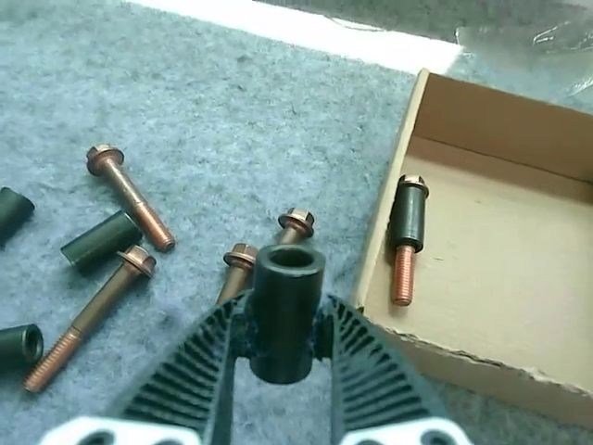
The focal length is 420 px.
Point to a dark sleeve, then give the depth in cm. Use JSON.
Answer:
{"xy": [286, 284], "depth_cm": 10.2}

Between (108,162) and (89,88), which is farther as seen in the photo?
(89,88)

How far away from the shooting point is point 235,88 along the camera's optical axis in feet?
0.96

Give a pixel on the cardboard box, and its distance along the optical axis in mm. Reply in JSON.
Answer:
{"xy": [505, 116], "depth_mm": 245}

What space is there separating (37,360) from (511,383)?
0.20 meters

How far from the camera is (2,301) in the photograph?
0.661ft

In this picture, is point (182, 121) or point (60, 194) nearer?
point (60, 194)

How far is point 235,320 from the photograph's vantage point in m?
0.11

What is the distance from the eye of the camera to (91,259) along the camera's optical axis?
20.4cm

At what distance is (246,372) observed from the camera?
194 mm

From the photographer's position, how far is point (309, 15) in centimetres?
34.5

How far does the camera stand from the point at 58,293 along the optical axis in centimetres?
20.6

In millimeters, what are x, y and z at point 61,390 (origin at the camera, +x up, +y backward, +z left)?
(-73, -183, 107)

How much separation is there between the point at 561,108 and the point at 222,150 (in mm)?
195

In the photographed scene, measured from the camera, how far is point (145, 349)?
19.5cm

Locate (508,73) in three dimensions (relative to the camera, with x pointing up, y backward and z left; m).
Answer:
(0.114, -0.321, -0.154)

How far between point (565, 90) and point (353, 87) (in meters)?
0.16

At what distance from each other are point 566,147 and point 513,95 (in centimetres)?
5.1

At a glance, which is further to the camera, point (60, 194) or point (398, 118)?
point (398, 118)
